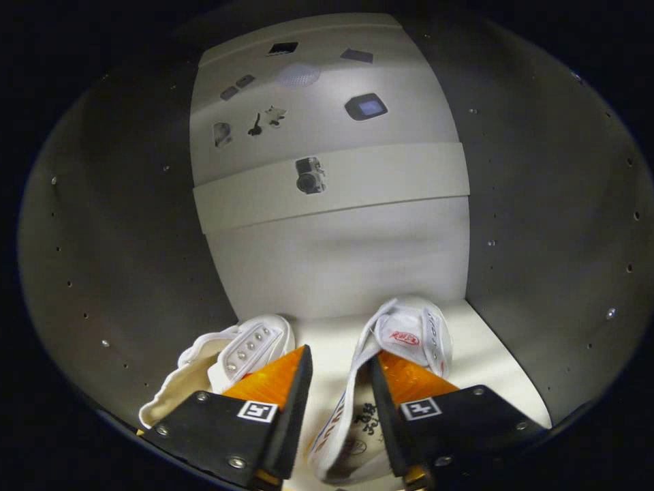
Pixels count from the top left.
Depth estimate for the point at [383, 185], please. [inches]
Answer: It's 9.4 inches away.
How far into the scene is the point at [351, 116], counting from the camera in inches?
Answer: Roughly 8.9 inches.
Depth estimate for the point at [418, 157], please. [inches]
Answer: That's 8.9 inches.
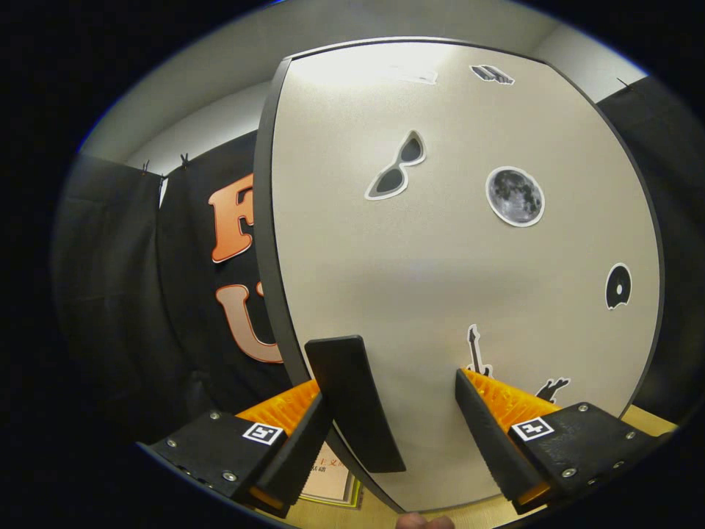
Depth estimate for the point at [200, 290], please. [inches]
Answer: It's 29.6 inches away.
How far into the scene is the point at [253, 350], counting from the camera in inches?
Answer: Roughly 28.1 inches.
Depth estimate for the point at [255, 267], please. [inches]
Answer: That's 28.2 inches.
